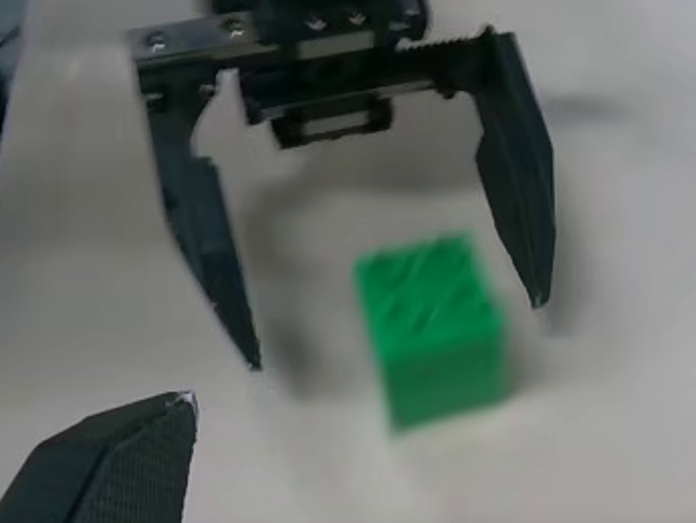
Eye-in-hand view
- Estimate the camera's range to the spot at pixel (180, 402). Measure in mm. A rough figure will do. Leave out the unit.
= 96
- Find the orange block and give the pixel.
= Not in the image
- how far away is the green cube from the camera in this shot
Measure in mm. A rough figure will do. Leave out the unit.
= 183
